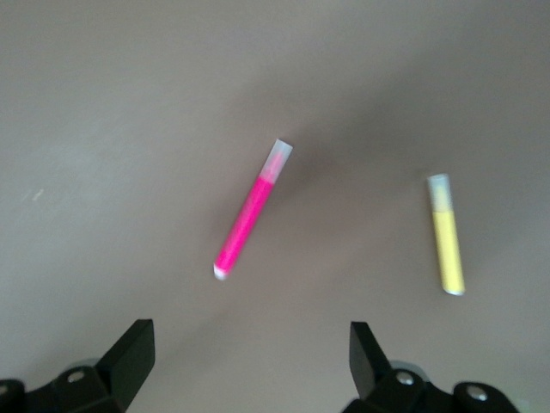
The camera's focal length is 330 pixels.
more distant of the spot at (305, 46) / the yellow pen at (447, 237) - The yellow pen at (447, 237)
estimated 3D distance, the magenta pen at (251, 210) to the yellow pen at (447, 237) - 202 mm
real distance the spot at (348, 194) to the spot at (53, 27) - 278 mm
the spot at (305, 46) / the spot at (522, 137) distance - 232 mm
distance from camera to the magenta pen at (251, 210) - 308 mm
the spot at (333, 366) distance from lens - 370 mm
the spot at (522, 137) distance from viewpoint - 325 mm
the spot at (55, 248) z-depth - 296 mm
